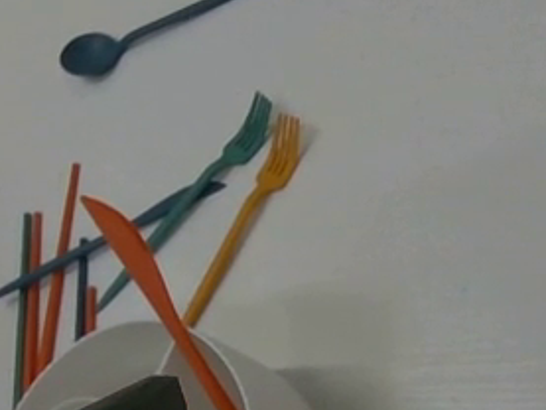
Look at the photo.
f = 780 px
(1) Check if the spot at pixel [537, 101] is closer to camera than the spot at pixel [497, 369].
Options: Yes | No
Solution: No
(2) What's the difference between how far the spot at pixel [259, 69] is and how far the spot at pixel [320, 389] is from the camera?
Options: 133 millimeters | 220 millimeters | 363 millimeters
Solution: 133 millimeters
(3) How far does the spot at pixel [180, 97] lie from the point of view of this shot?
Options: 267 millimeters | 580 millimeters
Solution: 580 millimeters
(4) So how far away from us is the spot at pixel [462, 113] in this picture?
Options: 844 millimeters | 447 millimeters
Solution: 447 millimeters
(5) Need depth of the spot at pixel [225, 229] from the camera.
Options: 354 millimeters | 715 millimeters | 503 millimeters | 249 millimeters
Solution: 503 millimeters
